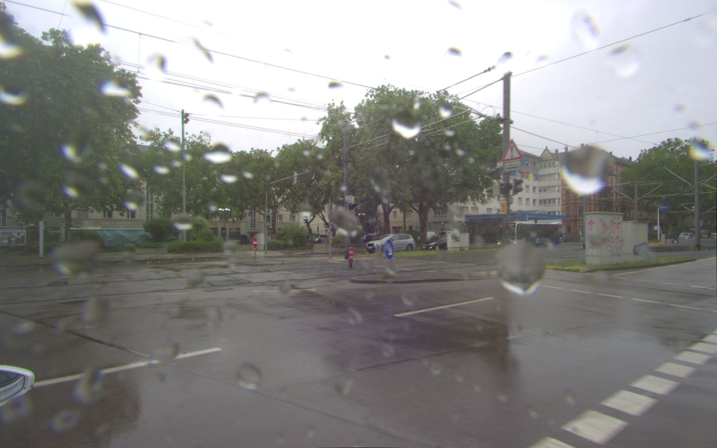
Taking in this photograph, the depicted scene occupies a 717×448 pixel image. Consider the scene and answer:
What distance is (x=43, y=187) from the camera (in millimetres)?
33169

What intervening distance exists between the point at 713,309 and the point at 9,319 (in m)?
13.1

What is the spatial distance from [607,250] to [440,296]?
1025 cm

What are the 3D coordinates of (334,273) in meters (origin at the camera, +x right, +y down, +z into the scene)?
(-0.89, 1.45, 13.06)

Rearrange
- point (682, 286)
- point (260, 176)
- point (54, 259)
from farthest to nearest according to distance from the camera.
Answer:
point (260, 176) → point (54, 259) → point (682, 286)

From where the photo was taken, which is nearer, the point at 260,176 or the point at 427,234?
the point at 427,234

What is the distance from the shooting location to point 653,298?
8.65 metres

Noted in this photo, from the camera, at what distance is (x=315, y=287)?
9.57m

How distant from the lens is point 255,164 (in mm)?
62026

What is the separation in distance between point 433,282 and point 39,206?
37.4 metres

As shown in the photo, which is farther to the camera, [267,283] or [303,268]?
[303,268]

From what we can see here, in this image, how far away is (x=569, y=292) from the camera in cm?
924

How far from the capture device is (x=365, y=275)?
499 inches

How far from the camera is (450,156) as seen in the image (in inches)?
2035

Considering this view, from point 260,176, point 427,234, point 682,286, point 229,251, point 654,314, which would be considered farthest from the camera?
point 260,176

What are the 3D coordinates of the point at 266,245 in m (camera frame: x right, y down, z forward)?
(-9.05, 1.36, 35.81)

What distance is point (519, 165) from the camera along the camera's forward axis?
41.2 ft

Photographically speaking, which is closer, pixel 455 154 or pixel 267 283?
pixel 267 283

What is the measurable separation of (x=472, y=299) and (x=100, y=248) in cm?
3676

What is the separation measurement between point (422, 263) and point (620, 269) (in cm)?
796

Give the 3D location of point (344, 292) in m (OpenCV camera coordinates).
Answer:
(-0.34, 1.43, 8.90)

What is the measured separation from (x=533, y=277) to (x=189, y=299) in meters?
10.0

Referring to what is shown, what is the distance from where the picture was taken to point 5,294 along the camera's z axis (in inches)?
344
